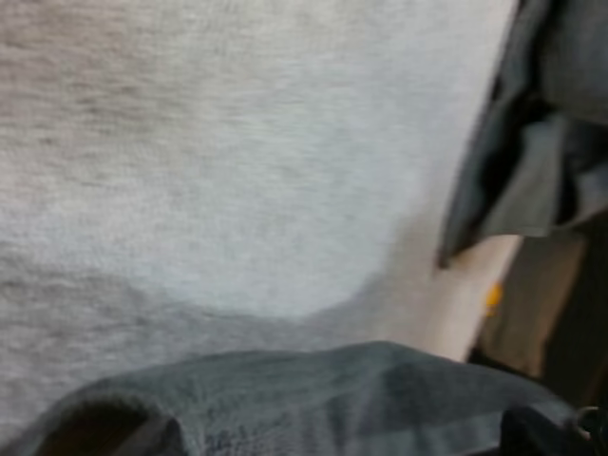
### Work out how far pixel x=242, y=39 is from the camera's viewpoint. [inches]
Close to 6.7in.

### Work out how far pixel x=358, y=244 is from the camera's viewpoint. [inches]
Close to 12.4in.

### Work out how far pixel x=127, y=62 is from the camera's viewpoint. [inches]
Close to 5.4in.

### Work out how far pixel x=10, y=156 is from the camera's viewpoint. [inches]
Close to 4.8in.

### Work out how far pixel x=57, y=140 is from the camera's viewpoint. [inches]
Close to 5.1in.

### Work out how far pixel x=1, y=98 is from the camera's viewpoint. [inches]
Close to 4.5in.

